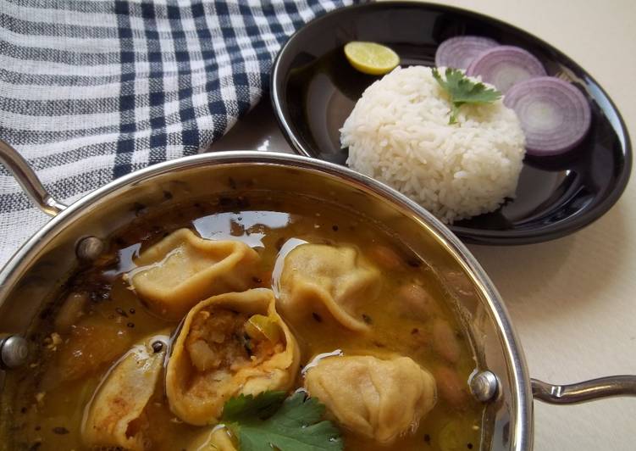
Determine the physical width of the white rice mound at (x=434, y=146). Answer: 9 centimeters
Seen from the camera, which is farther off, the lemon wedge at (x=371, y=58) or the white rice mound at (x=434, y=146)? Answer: the lemon wedge
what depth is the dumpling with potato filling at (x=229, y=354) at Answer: 33 centimeters
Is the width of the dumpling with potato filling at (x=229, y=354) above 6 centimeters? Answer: no
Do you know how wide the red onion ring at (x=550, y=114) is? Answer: 5 centimeters
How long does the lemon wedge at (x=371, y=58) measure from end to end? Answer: 3 centimeters
